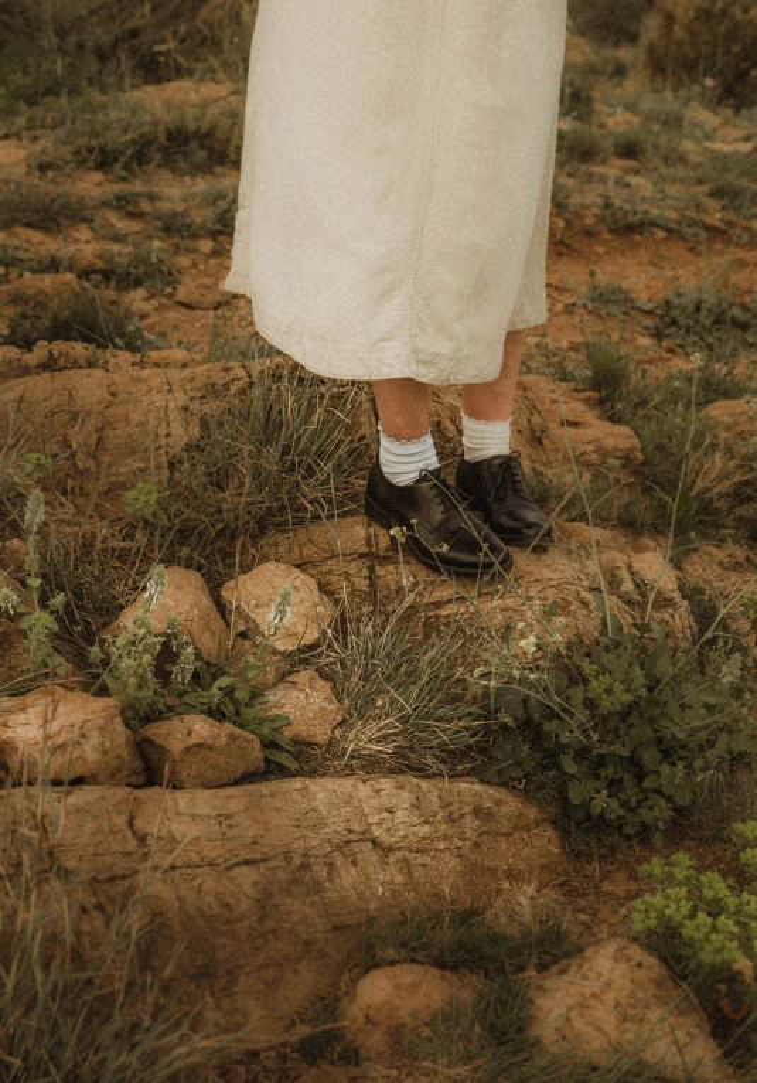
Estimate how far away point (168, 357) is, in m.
3.168
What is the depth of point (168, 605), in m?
2.184
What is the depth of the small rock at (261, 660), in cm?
220.3
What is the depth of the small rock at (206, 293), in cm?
414.1
